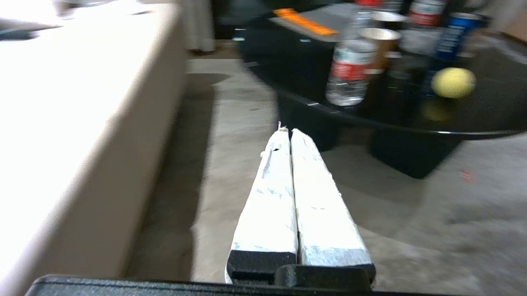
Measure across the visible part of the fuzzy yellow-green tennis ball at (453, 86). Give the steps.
True size ≈ 6.6 cm
Opposite edges: (452, 98), (455, 68)
Size in pixels = √((455 - 452)² + (98 - 68)²) = 30 px
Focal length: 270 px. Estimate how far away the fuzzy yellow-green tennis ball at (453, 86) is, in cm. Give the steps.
Depth = focal length · true size / size in pixels = 270 · 6.6 / 30 = 59.4 cm
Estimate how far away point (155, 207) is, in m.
0.88
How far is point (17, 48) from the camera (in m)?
0.74
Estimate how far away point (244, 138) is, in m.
1.15
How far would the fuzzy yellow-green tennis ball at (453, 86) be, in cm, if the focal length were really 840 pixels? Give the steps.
Depth = focal length · true size / size in pixels = 840 · 6.6 / 30 = 184.8 cm
